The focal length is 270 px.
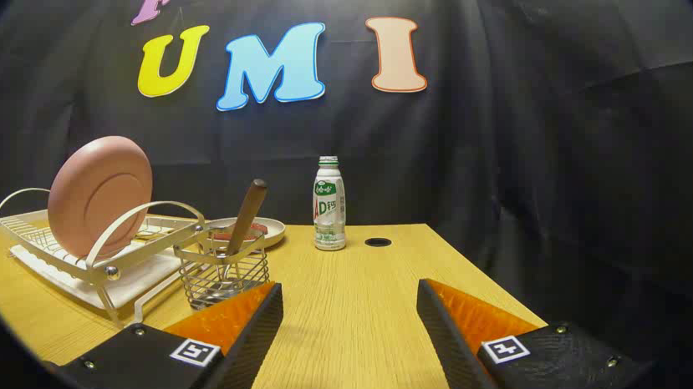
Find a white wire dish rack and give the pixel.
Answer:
(94,259)

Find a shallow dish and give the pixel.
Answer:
(262, 231)

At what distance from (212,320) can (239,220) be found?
11.7 cm

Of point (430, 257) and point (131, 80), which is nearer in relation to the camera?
point (430, 257)

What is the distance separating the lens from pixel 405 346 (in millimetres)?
199

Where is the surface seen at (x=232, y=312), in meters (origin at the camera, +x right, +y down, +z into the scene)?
(-0.053, 0.064, 0.110)

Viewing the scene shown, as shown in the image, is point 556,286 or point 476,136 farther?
point 476,136

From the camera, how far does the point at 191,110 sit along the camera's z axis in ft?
2.387

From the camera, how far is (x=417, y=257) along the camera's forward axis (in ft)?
1.456

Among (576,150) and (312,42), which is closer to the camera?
(576,150)

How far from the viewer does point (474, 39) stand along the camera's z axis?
2.200 feet

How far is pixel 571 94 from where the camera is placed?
1.351 feet

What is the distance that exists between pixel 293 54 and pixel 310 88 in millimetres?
145

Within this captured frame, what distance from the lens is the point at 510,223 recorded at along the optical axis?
2.232ft

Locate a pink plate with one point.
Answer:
(99, 196)

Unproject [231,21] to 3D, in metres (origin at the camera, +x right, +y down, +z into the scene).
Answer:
(-0.406, -0.673, 0.696)

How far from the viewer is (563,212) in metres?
0.478

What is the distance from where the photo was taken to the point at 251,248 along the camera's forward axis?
0.256 metres

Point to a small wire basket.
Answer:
(224, 275)

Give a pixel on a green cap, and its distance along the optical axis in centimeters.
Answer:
(328, 162), 50.2 centimeters

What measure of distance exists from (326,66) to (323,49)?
0.220 ft

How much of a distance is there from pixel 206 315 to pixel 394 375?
14.7 cm
